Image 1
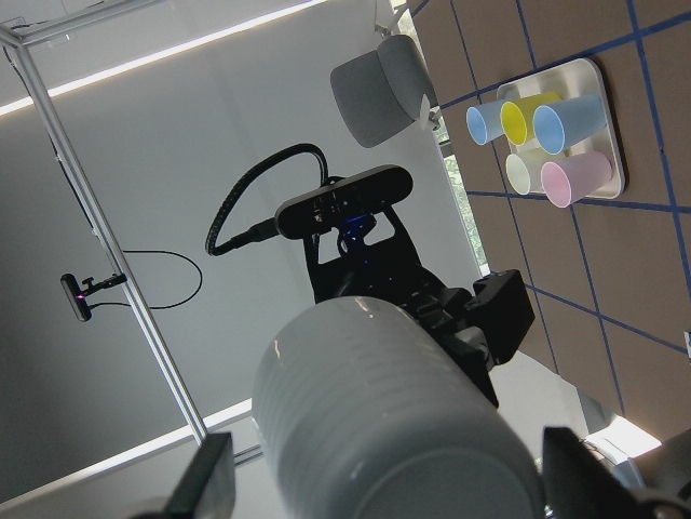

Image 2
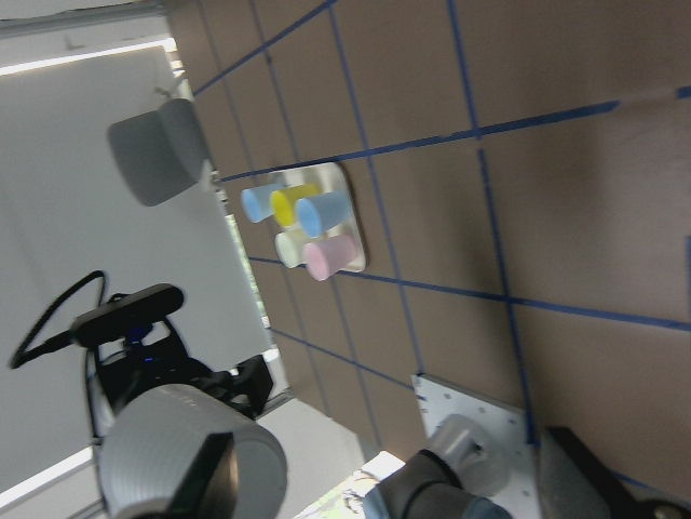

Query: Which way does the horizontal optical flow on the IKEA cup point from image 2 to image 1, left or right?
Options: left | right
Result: right
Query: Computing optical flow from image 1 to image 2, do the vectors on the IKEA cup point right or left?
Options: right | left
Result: left
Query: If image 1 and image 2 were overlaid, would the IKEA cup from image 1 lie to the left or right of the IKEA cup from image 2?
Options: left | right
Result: right
